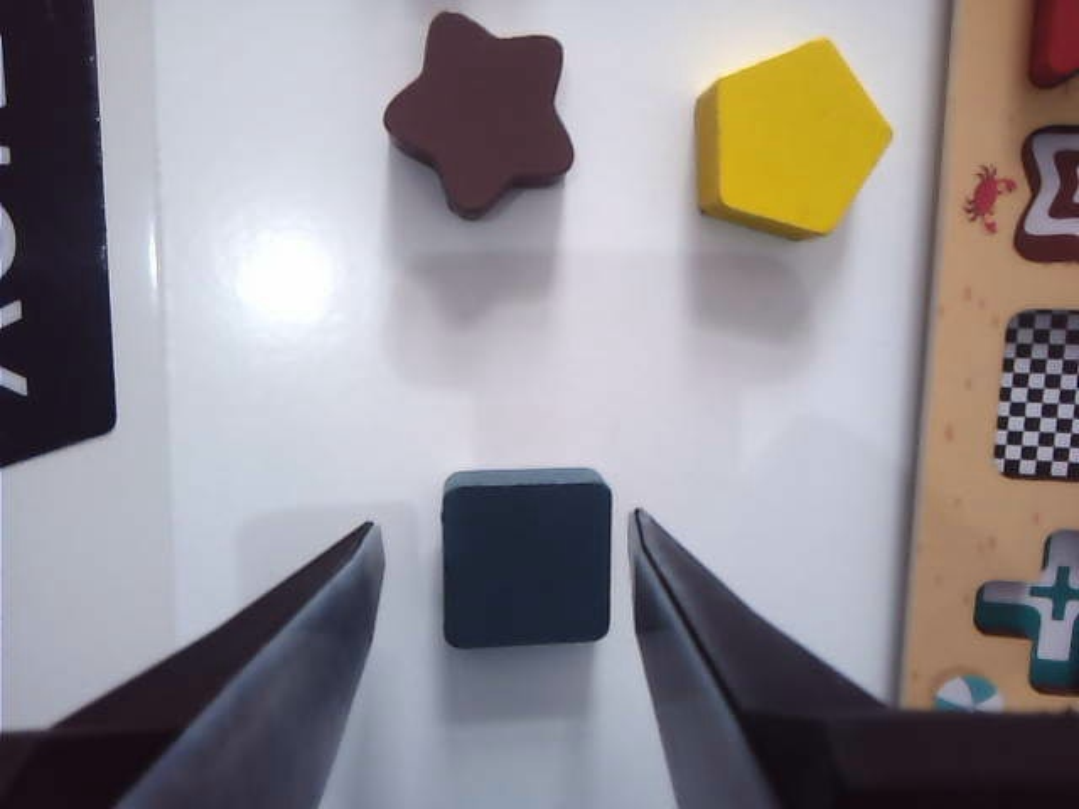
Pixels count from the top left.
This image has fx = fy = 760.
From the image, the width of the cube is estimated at 0.033 meters.
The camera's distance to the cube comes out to 0.151 meters.
